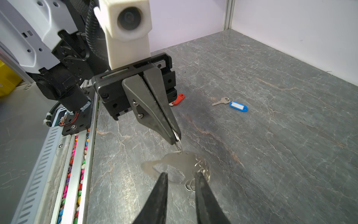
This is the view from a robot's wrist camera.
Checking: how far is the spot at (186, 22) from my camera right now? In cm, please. 65.8cm, roughly.
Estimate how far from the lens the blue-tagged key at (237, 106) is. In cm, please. Its depth is about 33.8cm.
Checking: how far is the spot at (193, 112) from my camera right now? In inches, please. I'd estimate 13.7in.
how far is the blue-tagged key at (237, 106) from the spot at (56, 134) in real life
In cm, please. Close to 50.9cm.
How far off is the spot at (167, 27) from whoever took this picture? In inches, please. The camera is 25.2in from the spot at (167, 27).
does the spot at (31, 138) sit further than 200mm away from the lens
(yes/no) yes
